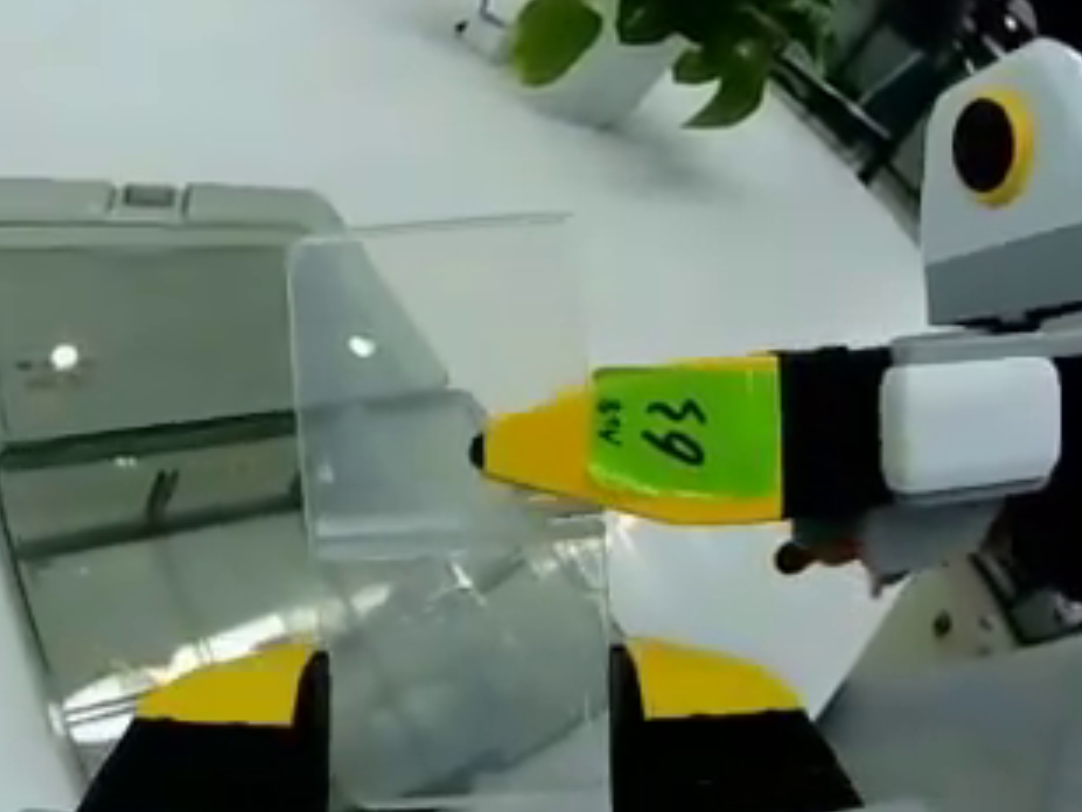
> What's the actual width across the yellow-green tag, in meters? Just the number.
0.020
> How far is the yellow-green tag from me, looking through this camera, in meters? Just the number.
0.106
